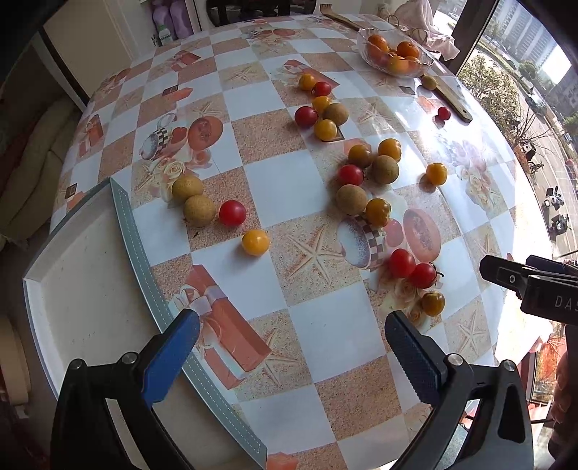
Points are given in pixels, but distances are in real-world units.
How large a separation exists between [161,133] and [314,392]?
31.0 centimetres

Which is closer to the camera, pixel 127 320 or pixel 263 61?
pixel 127 320

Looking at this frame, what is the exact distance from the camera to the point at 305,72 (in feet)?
0.769

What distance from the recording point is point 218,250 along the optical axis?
0.578 ft

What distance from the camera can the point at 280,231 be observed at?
180mm

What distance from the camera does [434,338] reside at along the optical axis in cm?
15.8

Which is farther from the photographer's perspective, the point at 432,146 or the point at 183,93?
the point at 183,93

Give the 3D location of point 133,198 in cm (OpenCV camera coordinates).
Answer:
(-16.6, -5.1, 18.8)

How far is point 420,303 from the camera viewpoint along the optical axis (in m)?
0.166

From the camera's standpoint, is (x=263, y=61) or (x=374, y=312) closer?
(x=374, y=312)

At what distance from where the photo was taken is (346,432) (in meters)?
0.138

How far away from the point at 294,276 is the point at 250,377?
0.090 metres

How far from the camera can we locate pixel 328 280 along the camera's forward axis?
0.171 metres

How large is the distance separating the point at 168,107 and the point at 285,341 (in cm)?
31.0

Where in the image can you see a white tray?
[83, 289]

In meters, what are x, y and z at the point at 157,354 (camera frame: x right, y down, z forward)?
(-0.051, 0.041, 0.067)

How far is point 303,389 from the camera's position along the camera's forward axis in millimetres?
150

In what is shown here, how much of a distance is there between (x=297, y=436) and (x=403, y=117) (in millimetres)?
357
